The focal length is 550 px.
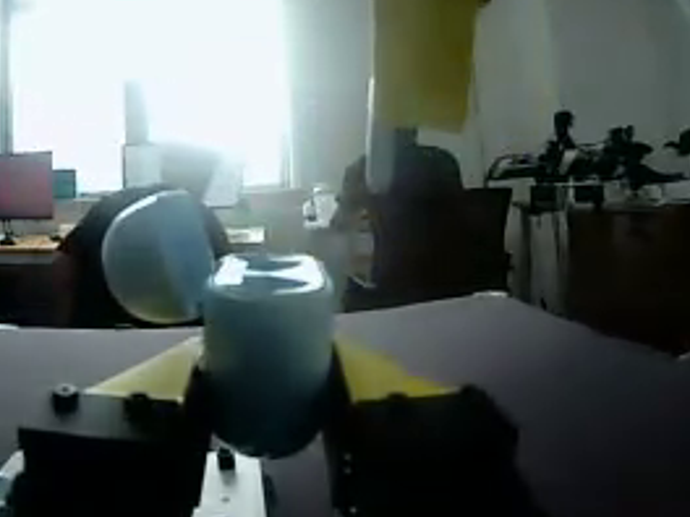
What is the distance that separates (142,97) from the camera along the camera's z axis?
2.538 metres

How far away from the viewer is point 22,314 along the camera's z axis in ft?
7.192

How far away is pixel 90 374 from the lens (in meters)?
0.491

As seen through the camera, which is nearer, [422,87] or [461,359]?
[422,87]

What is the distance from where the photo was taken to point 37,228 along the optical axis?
7.757 ft

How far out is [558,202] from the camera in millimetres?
2150

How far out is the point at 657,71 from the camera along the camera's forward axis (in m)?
2.662

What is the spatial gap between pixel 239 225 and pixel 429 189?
1025 mm

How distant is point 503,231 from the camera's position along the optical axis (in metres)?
1.811

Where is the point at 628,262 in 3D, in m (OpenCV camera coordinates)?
(0.987, 0.060, 1.743)

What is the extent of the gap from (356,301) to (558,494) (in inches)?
64.47

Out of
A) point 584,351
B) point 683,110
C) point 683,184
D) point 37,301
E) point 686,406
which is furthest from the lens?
point 683,110

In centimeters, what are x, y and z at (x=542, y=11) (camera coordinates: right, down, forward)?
(115.4, -131.1, 272.6)

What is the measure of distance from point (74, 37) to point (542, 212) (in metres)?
2.451

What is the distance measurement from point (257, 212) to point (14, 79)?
150.6 centimetres

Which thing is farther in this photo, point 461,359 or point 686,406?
point 461,359

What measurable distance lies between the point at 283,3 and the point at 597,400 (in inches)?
106.76

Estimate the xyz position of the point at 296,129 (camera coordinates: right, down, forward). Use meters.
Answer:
(-0.242, -0.654, 2.725)

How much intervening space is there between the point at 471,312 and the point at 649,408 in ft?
1.118

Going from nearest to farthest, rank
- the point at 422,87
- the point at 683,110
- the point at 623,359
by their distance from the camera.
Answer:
the point at 422,87 → the point at 623,359 → the point at 683,110

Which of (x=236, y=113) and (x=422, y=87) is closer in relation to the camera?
(x=422, y=87)

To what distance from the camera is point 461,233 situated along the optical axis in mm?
1776

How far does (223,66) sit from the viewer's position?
2.606 meters
